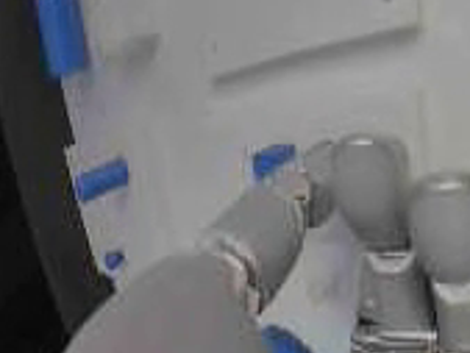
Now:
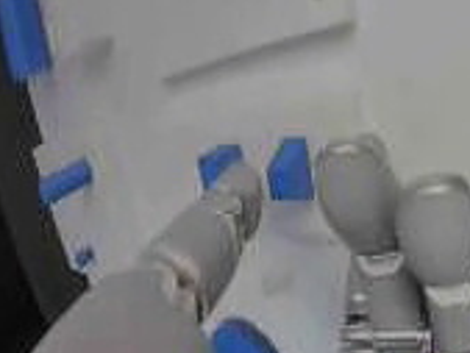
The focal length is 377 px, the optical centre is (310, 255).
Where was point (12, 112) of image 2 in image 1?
[43, 111]
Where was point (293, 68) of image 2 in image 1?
[355, 69]
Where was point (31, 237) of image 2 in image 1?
[56, 240]
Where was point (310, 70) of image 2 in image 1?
[373, 73]
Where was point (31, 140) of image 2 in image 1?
[64, 139]
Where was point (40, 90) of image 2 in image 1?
[75, 89]
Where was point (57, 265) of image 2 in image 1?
[82, 268]
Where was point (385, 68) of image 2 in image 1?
[450, 72]
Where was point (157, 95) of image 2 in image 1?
[205, 95]
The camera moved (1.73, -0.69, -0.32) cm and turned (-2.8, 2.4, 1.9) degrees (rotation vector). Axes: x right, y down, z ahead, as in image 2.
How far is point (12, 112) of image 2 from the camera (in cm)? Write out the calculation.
Same point in image 1: (43, 111)
Lens distortion: too large to triangulate
Depth ≈ 34.1 cm
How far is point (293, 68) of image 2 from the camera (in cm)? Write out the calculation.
Same point in image 1: (355, 69)
Lens distortion: too large to triangulate
Depth ≈ 14.6 cm
